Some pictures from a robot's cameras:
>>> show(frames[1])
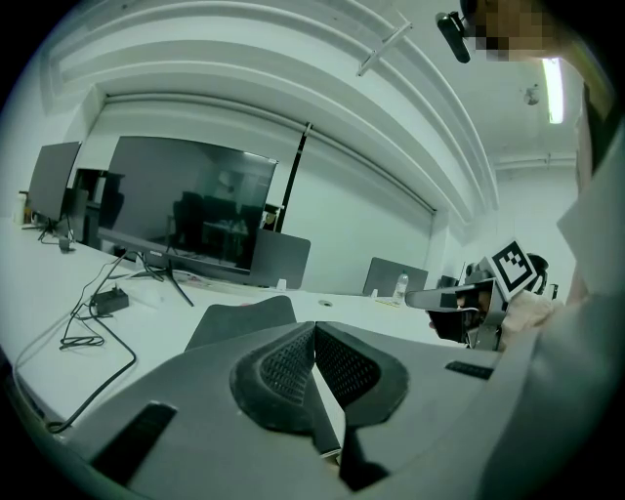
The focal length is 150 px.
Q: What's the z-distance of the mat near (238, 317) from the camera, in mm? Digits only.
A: 345
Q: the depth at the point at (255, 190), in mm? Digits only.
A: 404
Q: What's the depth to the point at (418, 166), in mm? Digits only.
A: 1104
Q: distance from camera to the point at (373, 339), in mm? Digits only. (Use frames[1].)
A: 72
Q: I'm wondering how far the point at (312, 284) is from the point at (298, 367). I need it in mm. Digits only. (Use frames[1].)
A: 943
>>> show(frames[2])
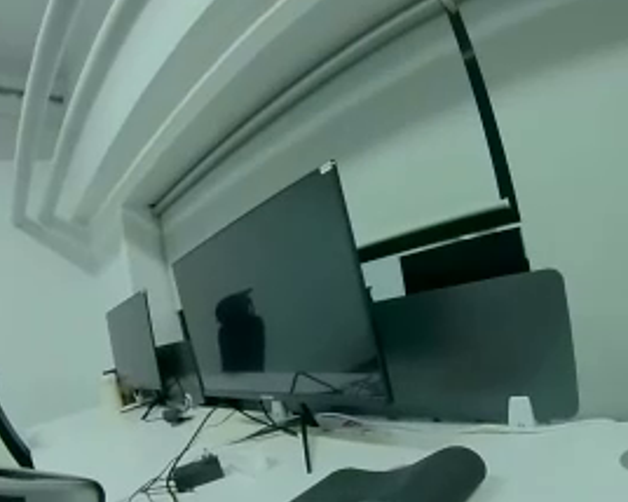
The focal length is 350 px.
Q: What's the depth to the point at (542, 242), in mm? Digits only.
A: 701
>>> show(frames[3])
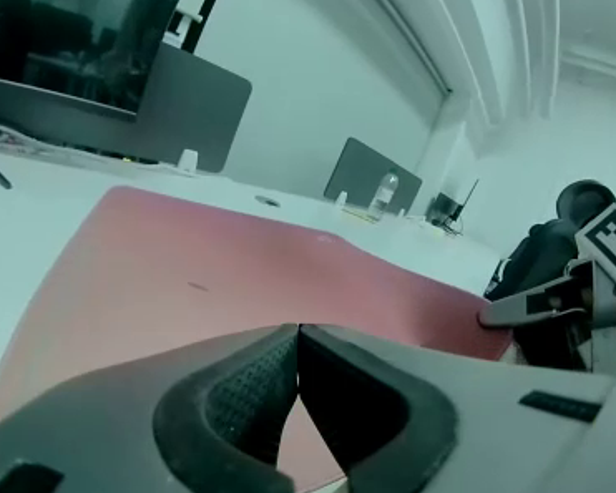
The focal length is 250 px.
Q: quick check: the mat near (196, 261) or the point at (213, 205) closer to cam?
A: mat near (196, 261)
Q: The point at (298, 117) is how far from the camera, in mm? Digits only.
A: 938
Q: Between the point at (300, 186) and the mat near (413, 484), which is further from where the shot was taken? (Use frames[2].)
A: point at (300, 186)
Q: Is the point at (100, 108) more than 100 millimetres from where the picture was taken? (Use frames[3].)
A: Yes.
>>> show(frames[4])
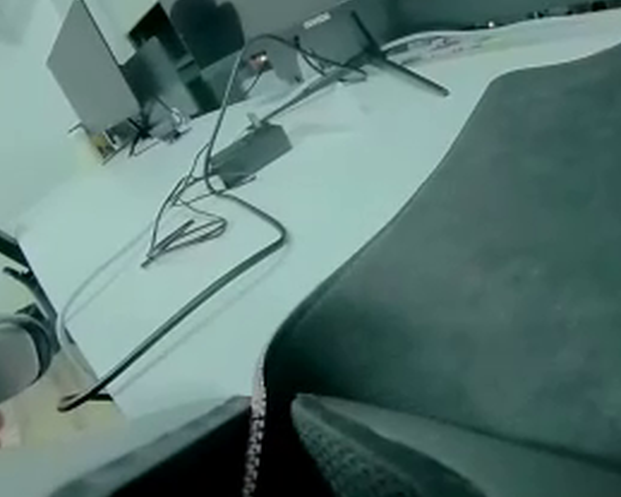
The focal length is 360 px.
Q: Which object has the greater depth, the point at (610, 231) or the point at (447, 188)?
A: point at (447, 188)
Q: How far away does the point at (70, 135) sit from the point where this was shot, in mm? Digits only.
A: 1299
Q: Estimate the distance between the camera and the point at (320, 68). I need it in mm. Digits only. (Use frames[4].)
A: 608
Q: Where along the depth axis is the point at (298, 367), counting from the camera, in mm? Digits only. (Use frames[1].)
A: 82
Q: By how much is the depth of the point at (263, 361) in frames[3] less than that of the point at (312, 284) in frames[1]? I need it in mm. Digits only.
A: 922
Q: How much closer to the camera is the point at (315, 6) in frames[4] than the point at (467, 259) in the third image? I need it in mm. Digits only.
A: 598
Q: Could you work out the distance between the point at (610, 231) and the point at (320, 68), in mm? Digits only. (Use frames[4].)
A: 580
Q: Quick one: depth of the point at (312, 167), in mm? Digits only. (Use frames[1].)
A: 933
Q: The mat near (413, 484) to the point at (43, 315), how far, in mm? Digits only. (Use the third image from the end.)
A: 2562
